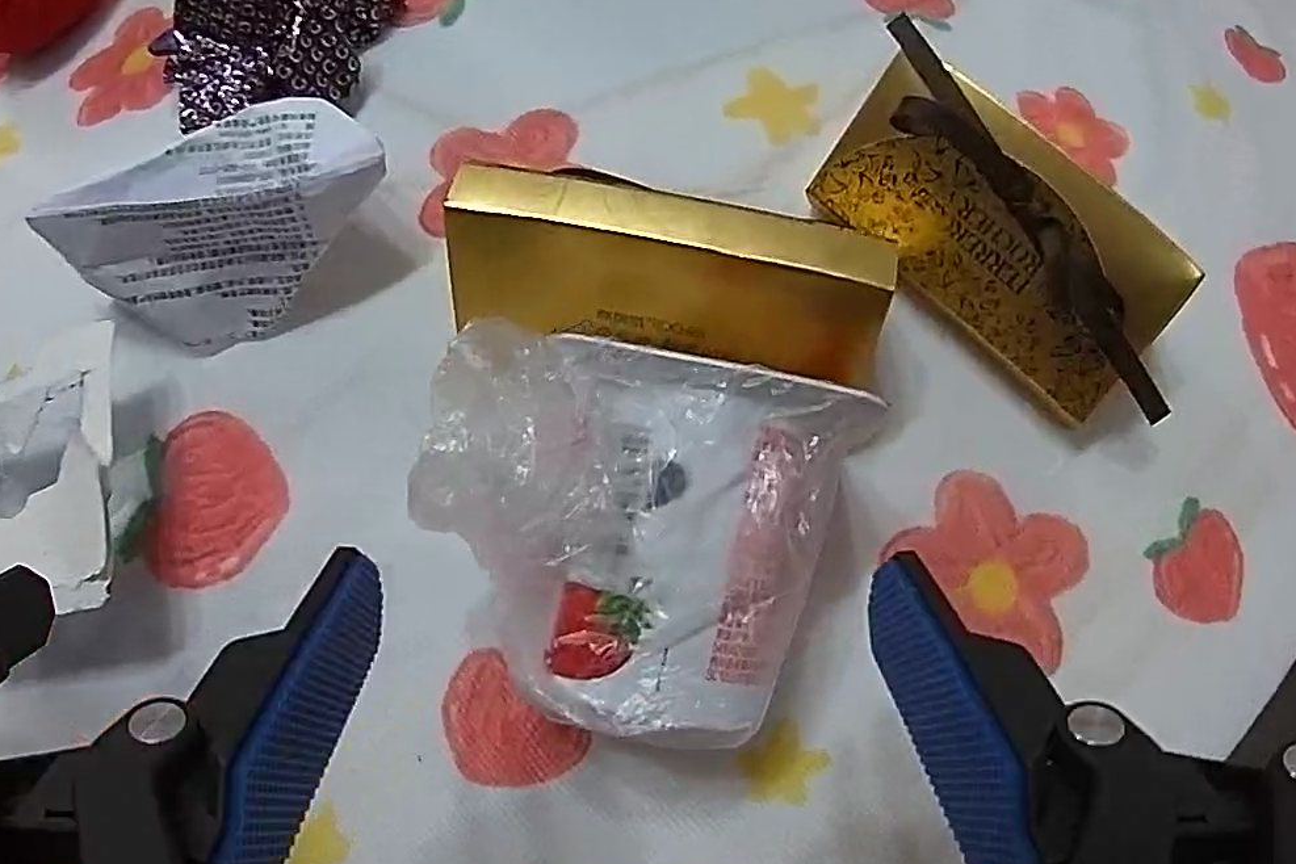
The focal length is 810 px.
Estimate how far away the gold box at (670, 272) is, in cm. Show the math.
Real size ≈ 9.6 cm
Edge pixels: (445, 238), (889, 305)
Size in pixels = sqrt((889 - 445)^2 + (305 - 238)^2) = 449 px
Depth = focal length * real size / size in pixels = 810 * 9.6 / 449 = 17.3 cm
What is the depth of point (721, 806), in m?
0.16
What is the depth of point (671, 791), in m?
0.16
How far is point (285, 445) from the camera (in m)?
0.20
